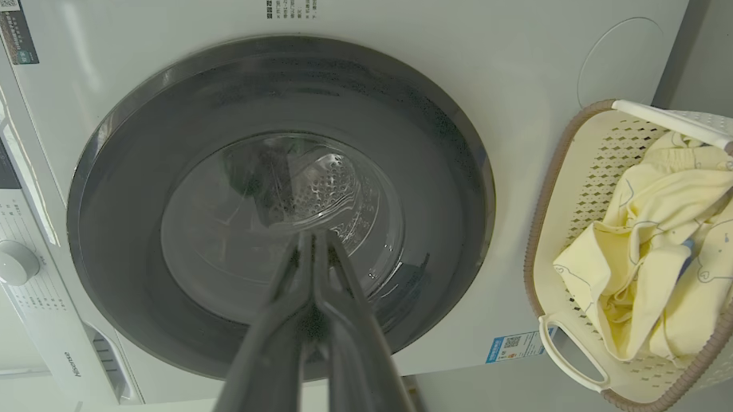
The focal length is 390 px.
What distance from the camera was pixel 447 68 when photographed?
40.8 cm

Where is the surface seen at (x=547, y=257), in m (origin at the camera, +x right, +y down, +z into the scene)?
(0.234, 0.067, 0.552)

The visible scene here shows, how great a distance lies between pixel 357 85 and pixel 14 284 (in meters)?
0.440

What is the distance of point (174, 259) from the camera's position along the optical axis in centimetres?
46.5

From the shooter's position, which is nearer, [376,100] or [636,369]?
[376,100]

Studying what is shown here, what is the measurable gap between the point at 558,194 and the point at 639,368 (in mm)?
201

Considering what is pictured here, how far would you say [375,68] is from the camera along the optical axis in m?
0.349

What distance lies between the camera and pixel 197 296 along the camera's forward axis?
49.7 centimetres

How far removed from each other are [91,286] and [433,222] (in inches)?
15.33

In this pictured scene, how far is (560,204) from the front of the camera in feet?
1.709

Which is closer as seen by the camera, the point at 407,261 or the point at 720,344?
the point at 720,344

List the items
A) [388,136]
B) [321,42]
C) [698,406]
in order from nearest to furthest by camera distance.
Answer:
[321,42] → [388,136] → [698,406]

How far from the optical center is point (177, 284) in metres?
0.477

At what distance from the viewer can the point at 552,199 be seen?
51.8cm

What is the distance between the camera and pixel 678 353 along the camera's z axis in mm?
415

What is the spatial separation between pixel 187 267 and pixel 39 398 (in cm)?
126.8

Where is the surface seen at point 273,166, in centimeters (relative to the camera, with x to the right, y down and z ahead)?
(-11.2, -4.9, 47.2)

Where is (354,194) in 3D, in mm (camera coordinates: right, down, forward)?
(-16, -16, 522)

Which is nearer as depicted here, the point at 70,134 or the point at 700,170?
the point at 70,134

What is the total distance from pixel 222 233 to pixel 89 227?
15.5 cm

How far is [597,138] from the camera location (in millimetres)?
472

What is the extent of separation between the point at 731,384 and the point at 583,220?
0.723 feet

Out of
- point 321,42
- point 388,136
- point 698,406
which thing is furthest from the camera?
point 698,406
